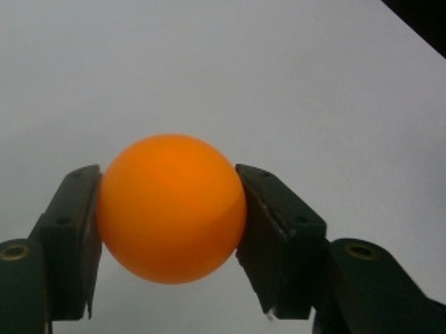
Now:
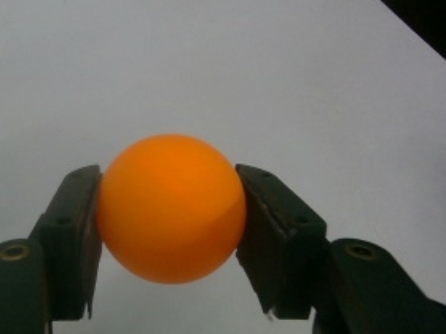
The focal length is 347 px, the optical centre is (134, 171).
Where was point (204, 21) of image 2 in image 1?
[196, 16]
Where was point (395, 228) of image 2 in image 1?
[391, 226]
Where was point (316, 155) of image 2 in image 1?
[310, 152]
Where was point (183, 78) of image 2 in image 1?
[175, 76]
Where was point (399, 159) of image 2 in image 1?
[394, 156]
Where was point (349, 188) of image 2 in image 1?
[344, 186]
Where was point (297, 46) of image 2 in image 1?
[291, 41]
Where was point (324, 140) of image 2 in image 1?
[318, 137]
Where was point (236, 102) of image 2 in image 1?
[229, 100]
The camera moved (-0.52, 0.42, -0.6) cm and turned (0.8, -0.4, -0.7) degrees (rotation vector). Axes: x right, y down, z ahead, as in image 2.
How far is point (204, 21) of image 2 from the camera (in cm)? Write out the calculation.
Same point in image 1: (196, 16)
Lens distortion: small
With the camera's turn undone = (196, 16) rotated by (-0.8, 0.4, 0.7) degrees = (200, 22)
Parallax in x = 200 - 204 = -4 px, too small to triangulate
Depth by eye ≈ 32.1 cm
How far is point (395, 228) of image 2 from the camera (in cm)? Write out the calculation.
Same point in image 1: (391, 226)
Lens distortion: small
With the camera's turn undone = (391, 226) rotated by (-0.8, 0.4, 0.7) degrees = (395, 234)
Parallax in y = 234 - 228 = 6 px, too small to triangulate
Depth by eye ≈ 27.1 cm
